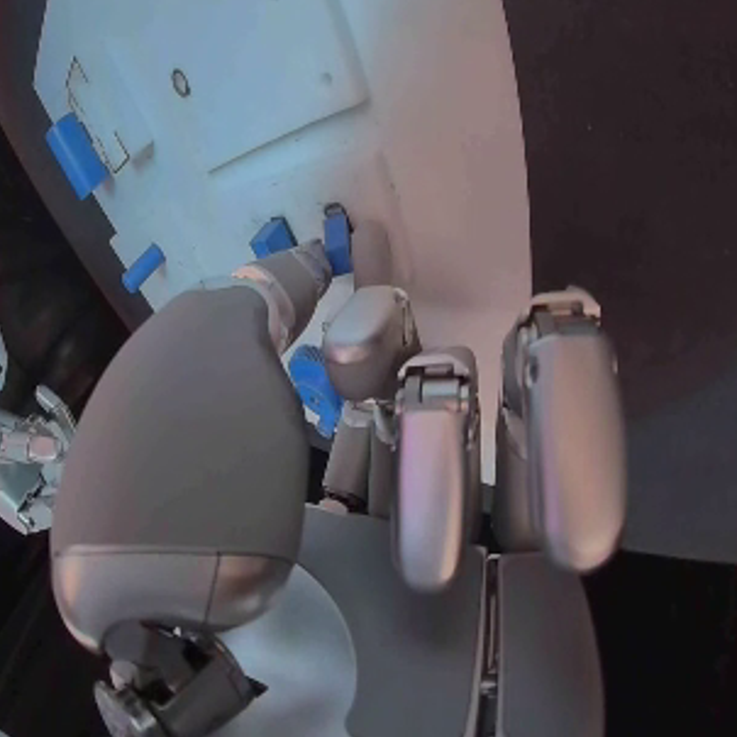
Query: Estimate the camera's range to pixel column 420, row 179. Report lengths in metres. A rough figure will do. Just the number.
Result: 0.12
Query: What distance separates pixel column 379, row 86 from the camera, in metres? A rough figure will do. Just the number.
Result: 0.10
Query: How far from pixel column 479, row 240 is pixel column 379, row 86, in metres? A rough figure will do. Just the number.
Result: 0.06
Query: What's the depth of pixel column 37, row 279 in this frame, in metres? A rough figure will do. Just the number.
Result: 0.71
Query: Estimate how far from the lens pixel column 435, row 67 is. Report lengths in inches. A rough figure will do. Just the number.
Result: 4
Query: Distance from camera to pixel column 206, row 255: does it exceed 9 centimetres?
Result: yes
